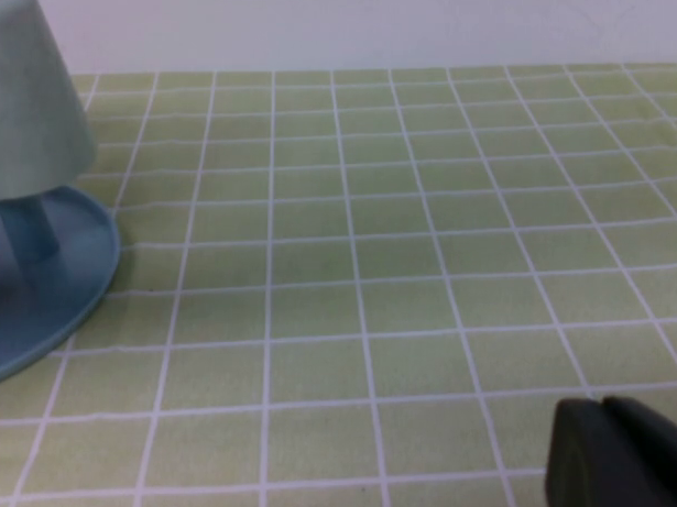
What distance is pixel 199,253 from the camera at? Measure in meters. Roughly is fine. Reply in plain English.
The distance between the lens and pixel 199,253 is 0.39 metres.

depth from camera for pixel 140,85
Measure in meters. Roughly is fine. Reply in plain English.
The scene depth at pixel 140,85 is 0.57 metres.

How much more remote from the camera is pixel 423,66 than pixel 399,313? Measure in meters. Roughly is fine. Reply in plain English.
Pixel 423,66 sits deeper in the scene than pixel 399,313, by 0.24 metres.

What depth would a depth sensor at the camera report for pixel 193,488? Measure in meters. Roughly is fine. Reply in plain English.
The camera sees pixel 193,488 at a depth of 0.27 metres.

